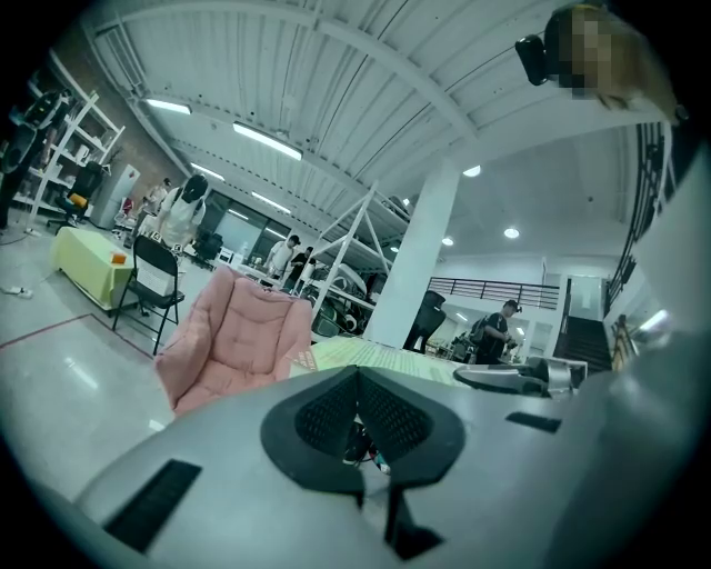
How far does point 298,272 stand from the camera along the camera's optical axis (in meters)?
3.67

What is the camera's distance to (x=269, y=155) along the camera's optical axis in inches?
109.80

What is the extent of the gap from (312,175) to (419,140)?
2330mm

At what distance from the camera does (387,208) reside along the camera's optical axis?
4.827 ft

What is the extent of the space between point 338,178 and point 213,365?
9.972ft

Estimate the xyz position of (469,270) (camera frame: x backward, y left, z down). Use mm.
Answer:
(-6854, -5233, -664)

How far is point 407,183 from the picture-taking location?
236.4 cm

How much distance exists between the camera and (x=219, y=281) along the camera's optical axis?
0.78 m

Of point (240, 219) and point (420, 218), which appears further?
point (240, 219)

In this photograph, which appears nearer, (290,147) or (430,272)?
(430,272)

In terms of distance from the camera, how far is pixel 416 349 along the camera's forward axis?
181.8cm

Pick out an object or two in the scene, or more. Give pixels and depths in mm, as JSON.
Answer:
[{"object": "chair", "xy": [240, 332], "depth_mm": 838}]

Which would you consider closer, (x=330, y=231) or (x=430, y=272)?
(x=430, y=272)

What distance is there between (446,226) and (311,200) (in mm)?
3923

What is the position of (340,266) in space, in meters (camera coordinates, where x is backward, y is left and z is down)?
(-1.531, 0.137, -0.174)

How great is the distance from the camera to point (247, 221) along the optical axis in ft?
16.10

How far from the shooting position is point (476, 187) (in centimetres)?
306.4

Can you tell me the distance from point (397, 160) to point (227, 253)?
18.131 feet
